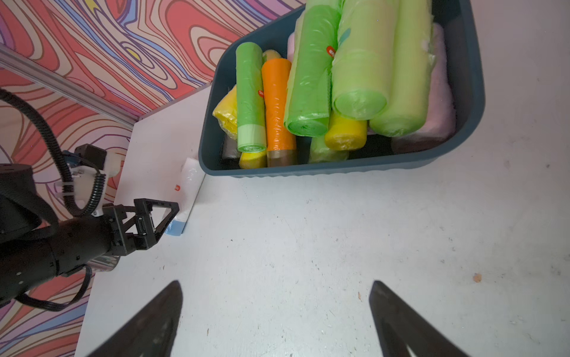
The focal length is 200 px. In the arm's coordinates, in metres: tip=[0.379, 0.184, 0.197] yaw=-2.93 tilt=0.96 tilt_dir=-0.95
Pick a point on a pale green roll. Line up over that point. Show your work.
Pale green roll: pixel (363, 63)
Where the gripper would land: (349, 277)
Offset right in the image ≈ 0.056 m
Offset up in the image ≈ 0.162 m
Image right, in the arm's axes = (cos(yaw), sin(yaw)) = (cos(-2.93), sin(-2.93)) = (-0.978, -0.210)
Image up, in the arm's axes = (-sin(yaw), cos(yaw)) = (0.210, -0.978)
Move = offset right · image right + offset up · image up = 0.056 · (-0.978, -0.210) + 0.162 · (0.210, -0.978) = (-0.021, -0.170) m
Target = tip + move = (0.379, 0.184) + (-0.021, -0.170) = (0.358, 0.014) m
Length of the move = √((-0.021)² + (-0.170)²) = 0.171 m
Lined up to begin with (within 0.02 m)? 0.171 ≥ 0.02, so no
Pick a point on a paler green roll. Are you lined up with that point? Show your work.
Paler green roll: pixel (252, 140)
Where the gripper would land: (349, 277)
Offset right in the image ≈ -0.096 m
Offset up in the image ≈ 0.163 m
Image right, in the arm's axes = (cos(yaw), sin(yaw)) = (cos(-2.93), sin(-2.93)) = (-0.978, -0.210)
Image up, in the arm's axes = (-sin(yaw), cos(yaw)) = (0.210, -0.978)
Move = offset right · image right + offset up · image up = -0.096 · (-0.978, -0.210) + 0.163 · (0.210, -0.978) = (0.128, -0.139) m
Target = tip + move = (0.379, 0.184) + (0.128, -0.139) = (0.507, 0.045) m
Length of the move = √(0.128² + (-0.139)²) = 0.189 m
Lined up (within 0.02 m)? 0.189 ≥ 0.02, so no
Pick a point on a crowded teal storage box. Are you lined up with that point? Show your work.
Crowded teal storage box: pixel (462, 21)
Where the gripper would land: (349, 277)
Offset right in the image ≈ 0.145 m
Offset up in the image ≈ 0.213 m
Image right, in the arm's axes = (cos(yaw), sin(yaw)) = (cos(-2.93), sin(-2.93)) = (-0.978, -0.210)
Image up, in the arm's axes = (-sin(yaw), cos(yaw)) = (0.210, -0.978)
Move = offset right · image right + offset up · image up = 0.145 · (-0.978, -0.210) + 0.213 · (0.210, -0.978) = (-0.097, -0.239) m
Target = tip + move = (0.379, 0.184) + (-0.097, -0.239) = (0.282, -0.055) m
Length of the move = √((-0.097)² + (-0.239)²) = 0.258 m
Lined up (within 0.02 m)? 0.258 ≥ 0.02, so no
